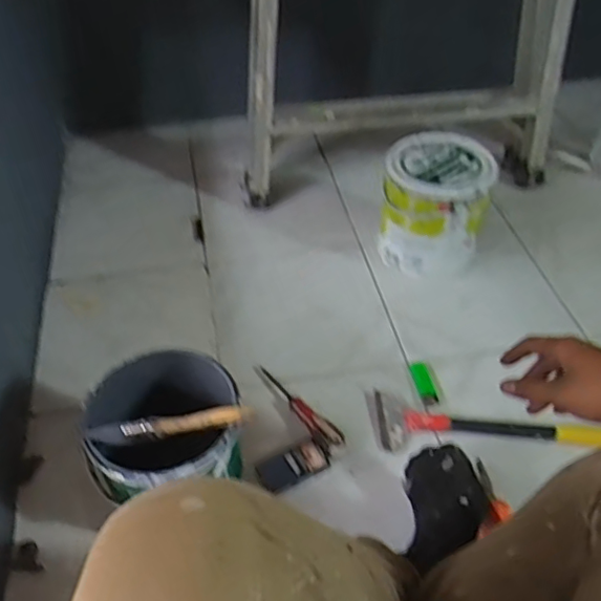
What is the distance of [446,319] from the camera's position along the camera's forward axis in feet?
3.55

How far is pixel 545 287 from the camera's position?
45.87 inches

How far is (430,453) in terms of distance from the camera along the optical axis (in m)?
0.79

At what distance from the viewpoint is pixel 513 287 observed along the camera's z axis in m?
1.11

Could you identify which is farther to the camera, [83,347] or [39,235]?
[39,235]

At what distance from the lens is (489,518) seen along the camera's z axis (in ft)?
2.62

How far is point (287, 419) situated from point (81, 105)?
3.633 feet

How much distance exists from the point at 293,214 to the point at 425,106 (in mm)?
366

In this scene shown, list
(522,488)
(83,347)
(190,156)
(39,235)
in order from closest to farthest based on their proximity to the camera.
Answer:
(522,488)
(83,347)
(39,235)
(190,156)

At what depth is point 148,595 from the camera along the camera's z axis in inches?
10.89

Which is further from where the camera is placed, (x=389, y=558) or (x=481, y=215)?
(x=481, y=215)

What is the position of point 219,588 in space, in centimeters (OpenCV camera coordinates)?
(-3.9, 13.9, 28.6)

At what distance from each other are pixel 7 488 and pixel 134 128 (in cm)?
105.0

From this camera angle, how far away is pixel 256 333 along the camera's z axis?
102.7 cm

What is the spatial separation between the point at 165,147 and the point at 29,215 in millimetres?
471

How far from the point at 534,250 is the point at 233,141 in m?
0.70

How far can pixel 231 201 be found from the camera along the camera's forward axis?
1.34 m

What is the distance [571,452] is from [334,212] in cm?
66.4

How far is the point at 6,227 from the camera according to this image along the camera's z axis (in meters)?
1.03

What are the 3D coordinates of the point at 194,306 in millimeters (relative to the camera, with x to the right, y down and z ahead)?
(-196, 12, 1098)

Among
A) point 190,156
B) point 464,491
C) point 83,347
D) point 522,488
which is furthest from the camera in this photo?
point 190,156

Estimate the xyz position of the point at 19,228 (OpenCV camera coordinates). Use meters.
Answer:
(-0.523, -0.134, 1.090)

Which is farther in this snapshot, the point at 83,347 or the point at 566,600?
the point at 83,347
